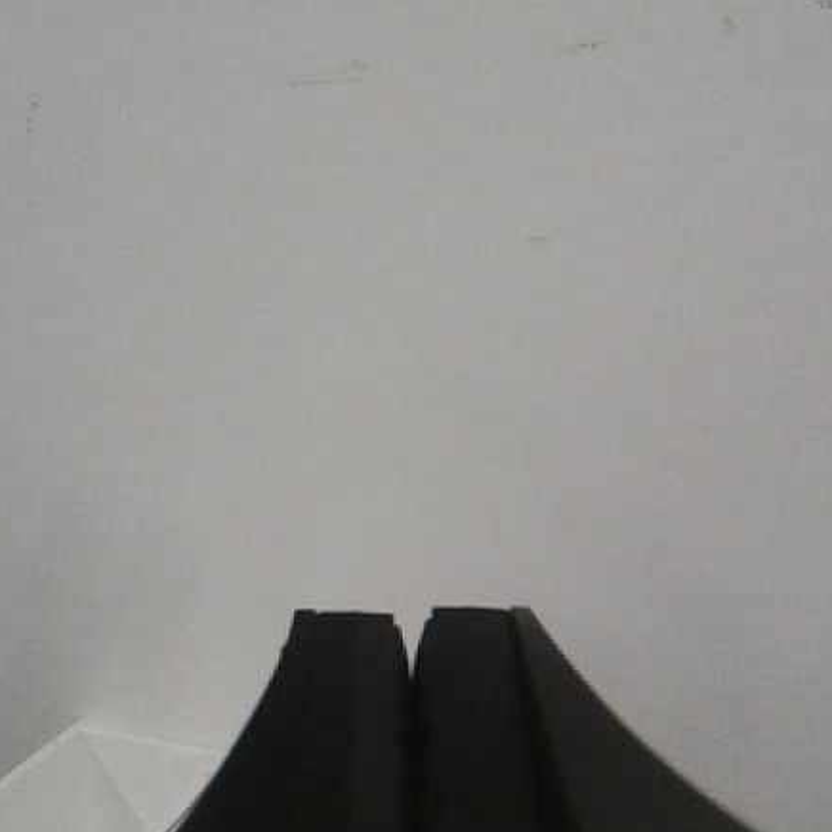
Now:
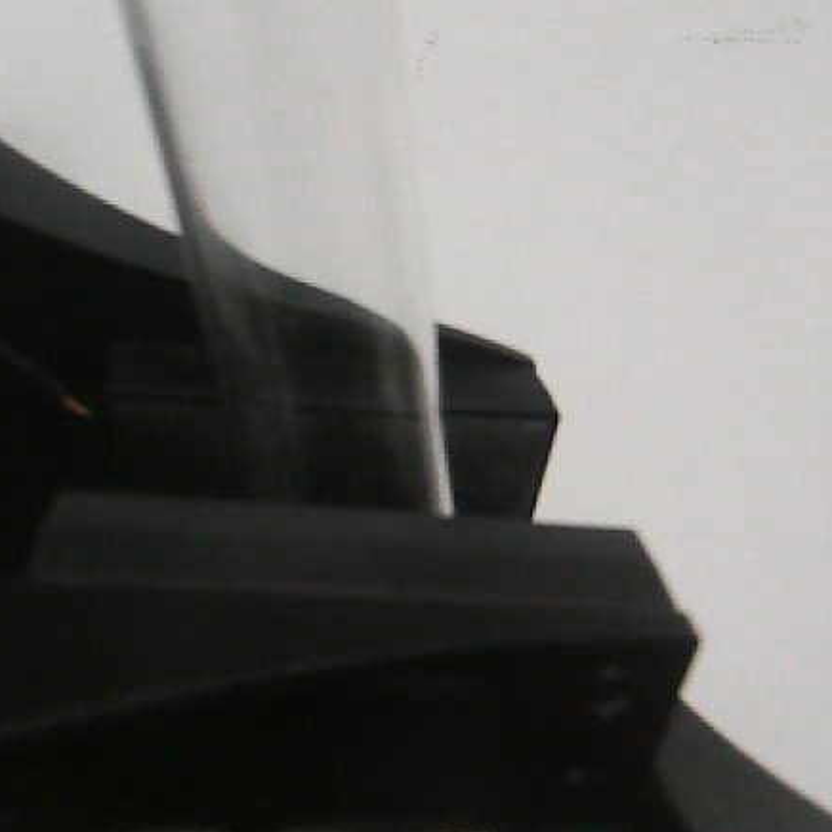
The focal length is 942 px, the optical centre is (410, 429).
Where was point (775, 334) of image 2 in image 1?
[411, 318]
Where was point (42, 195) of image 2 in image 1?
out of view
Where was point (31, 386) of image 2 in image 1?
out of view
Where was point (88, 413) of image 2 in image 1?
out of view
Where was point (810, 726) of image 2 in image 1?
hidden
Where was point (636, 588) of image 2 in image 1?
on the gripper
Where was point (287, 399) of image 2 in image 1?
out of view
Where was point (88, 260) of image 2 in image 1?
out of view
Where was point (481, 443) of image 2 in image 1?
out of view
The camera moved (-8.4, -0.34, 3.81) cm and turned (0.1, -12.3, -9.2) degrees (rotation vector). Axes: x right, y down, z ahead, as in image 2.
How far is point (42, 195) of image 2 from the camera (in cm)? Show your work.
In image 1: out of view, so can't triangulate
Depth ~ 10.5 cm
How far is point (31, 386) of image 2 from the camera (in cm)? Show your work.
In image 1: out of view, so can't triangulate
Depth ~ 11.0 cm
